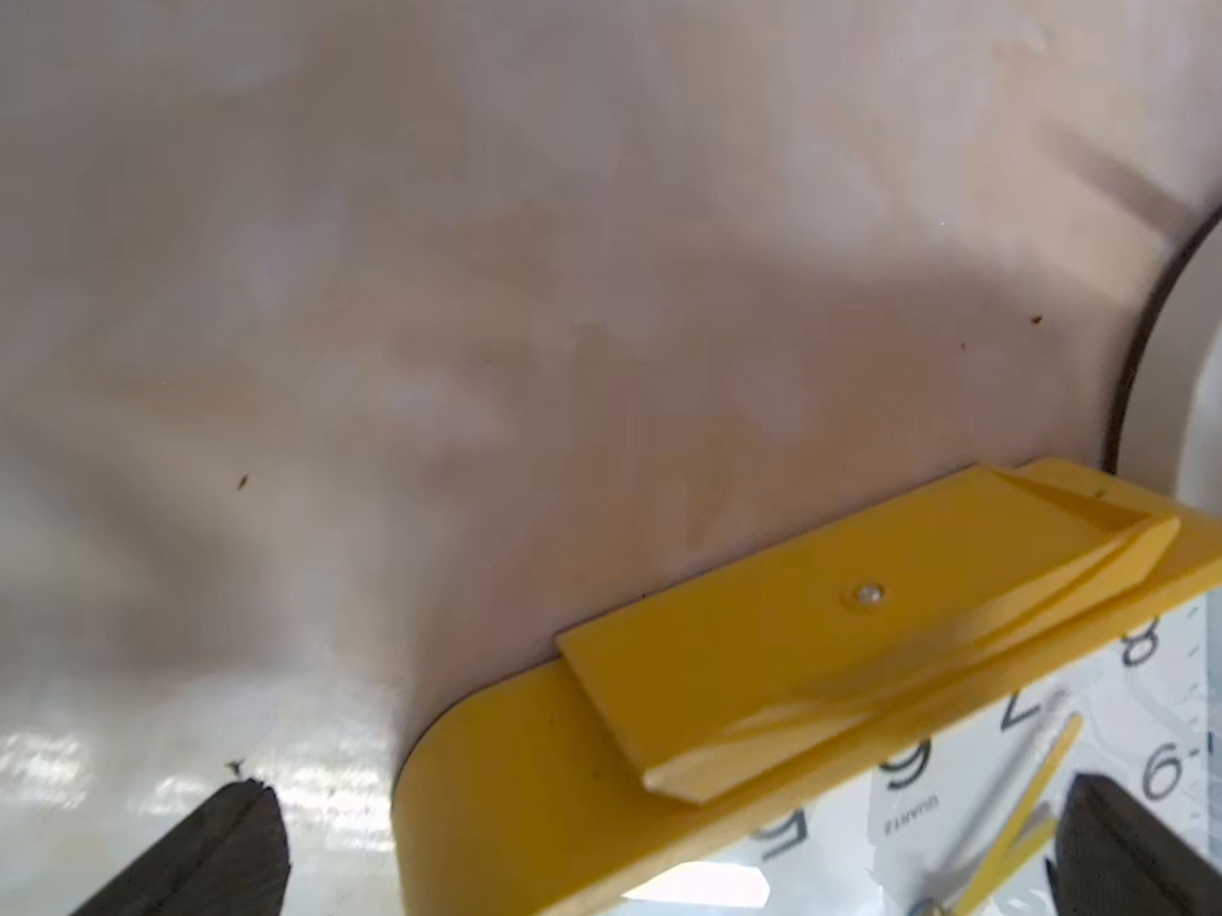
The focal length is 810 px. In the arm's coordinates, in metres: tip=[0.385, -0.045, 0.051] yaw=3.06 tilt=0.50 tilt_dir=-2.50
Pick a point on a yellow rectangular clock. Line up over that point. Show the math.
Yellow rectangular clock: at (731, 828)
Spot straight below the gripper: (656, 830)
Gap right in the image ≈ 0.007 m
Gap up in the image ≈ 0.002 m
Image right, in the arm's axes = (cos(yaw), sin(yaw)) = (cos(3.06), sin(3.06)) = (-0.997, 0.082)
Image up, in the arm's axes = (-sin(yaw), cos(yaw)) = (-0.082, -0.997)
Move = gap right × image right + gap up × image up = 0.007 × (-0.997, 0.082) + 0.002 × (-0.082, -0.997) = (-0.007, -0.001) m
Goal = tip + move = (0.385, -0.045) + (-0.007, -0.001) = (0.378, -0.046) m
Length of the move = √((-0.007)² + (-0.001)²) = 0.007 m
Lined up already (within 0.02 m)? 0.007 < 0.02, so yes
